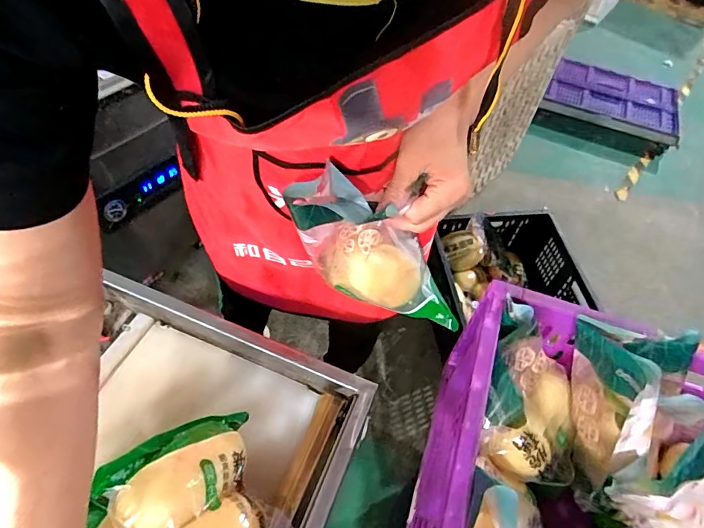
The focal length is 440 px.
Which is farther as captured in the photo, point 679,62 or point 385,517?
point 679,62

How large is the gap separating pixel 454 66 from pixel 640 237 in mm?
1624

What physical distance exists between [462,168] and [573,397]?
28.6cm

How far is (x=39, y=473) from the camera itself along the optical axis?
0.277 meters

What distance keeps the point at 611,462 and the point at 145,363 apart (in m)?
0.557

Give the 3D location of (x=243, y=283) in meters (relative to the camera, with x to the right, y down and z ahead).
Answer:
(-0.179, 0.031, 0.724)

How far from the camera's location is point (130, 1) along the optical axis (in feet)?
0.577

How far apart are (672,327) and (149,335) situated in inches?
57.01

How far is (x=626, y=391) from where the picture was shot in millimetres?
391

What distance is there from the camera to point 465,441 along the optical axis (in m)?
0.357

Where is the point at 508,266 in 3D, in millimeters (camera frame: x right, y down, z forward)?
(463, 8, 1301)

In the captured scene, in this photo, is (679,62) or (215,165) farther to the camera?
(679,62)

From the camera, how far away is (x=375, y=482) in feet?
3.474

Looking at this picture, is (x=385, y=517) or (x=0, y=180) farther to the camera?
(x=385, y=517)

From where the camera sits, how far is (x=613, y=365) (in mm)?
399

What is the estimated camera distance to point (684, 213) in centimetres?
167.5

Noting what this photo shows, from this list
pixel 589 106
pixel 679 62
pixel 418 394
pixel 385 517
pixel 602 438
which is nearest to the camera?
pixel 602 438

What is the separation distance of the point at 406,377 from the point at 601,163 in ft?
4.005

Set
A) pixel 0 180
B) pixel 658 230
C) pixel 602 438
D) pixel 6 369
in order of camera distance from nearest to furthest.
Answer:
pixel 0 180 → pixel 6 369 → pixel 602 438 → pixel 658 230

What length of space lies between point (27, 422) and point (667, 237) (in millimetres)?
1899

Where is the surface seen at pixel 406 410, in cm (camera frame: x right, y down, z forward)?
(14.4, 39.0, 116.9)

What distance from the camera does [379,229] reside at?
45.8cm

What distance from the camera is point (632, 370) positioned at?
372mm
